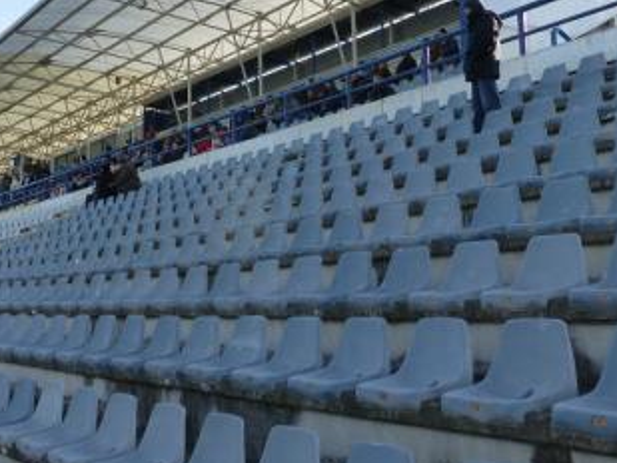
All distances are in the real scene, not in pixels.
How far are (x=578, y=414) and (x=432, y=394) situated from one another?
0.56 meters

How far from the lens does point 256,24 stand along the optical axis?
19161 millimetres

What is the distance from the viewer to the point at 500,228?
419 centimetres

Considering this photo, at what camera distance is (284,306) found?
4.40 meters

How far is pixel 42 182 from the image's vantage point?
1706cm

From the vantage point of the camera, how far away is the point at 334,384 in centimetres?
308

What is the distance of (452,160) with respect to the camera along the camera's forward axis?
588 cm

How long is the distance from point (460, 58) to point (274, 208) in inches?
139

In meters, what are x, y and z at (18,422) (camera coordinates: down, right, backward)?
(0.99, -1.51, -4.38)

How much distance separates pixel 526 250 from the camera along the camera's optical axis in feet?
12.1

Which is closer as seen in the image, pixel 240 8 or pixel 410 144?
pixel 410 144

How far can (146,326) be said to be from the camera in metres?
5.32

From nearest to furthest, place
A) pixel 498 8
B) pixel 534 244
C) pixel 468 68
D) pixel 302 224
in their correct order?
pixel 534 244
pixel 302 224
pixel 468 68
pixel 498 8

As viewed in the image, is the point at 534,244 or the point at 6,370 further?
the point at 6,370

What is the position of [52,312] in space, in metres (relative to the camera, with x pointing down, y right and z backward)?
(0.65, -2.04, -6.66)

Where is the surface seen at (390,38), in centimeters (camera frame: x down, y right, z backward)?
(-416, 177, -1799)

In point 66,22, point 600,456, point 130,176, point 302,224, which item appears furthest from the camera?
point 66,22

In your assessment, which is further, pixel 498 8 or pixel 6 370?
pixel 498 8

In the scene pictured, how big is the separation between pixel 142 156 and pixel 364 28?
20.5 feet

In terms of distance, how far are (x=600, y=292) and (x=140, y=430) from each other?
239 centimetres

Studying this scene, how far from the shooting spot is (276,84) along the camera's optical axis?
21.3 m

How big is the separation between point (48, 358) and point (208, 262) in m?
1.41

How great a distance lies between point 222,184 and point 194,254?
3017 millimetres
